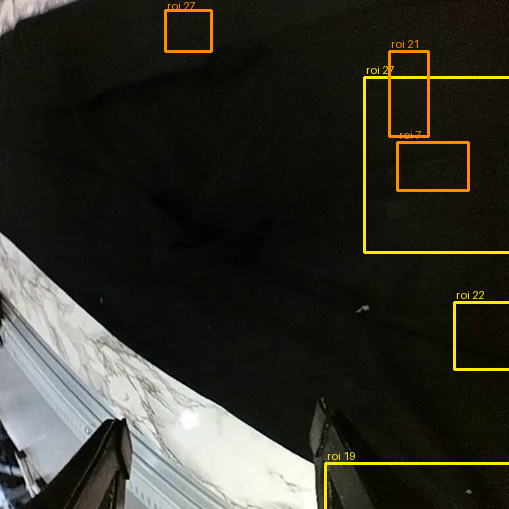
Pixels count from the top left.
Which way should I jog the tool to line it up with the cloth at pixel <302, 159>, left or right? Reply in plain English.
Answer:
Right, no doubt.
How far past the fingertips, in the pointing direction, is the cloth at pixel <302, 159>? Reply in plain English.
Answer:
Roughly 3.9 in ahead of the tips.
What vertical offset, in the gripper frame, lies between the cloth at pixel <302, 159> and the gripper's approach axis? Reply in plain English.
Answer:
Approximately 2.2 in up.
